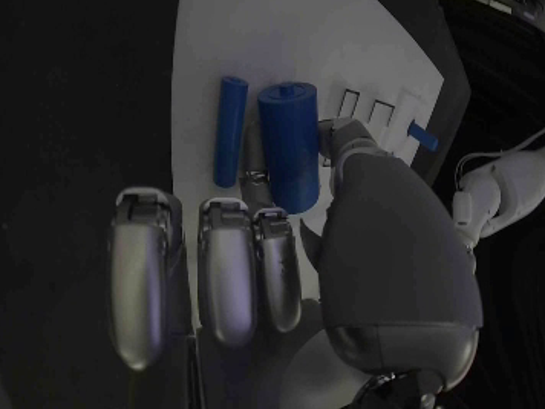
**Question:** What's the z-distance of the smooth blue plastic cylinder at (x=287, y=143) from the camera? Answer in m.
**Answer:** Depth: 0.110 metres.

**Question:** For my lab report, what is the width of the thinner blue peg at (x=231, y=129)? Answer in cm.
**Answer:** I'd put it at 1.5 centimetres.

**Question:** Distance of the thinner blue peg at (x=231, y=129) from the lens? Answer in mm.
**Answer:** 106 millimetres from the camera.

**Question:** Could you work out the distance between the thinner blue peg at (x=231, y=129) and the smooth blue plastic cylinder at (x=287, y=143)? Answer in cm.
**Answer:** It comes to 3.1 centimetres.

